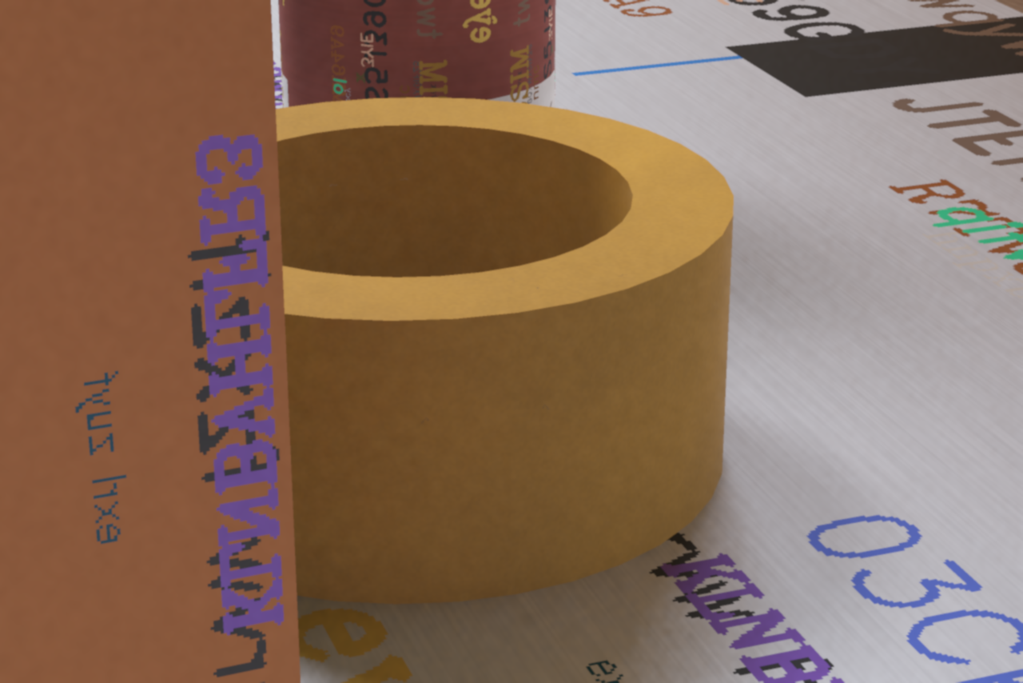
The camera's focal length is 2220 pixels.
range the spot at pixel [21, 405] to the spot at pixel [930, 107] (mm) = 391
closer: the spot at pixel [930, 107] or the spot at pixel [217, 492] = spot at pixel [217, 492]
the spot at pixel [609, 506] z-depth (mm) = 353
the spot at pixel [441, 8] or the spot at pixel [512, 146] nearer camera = spot at pixel [512, 146]
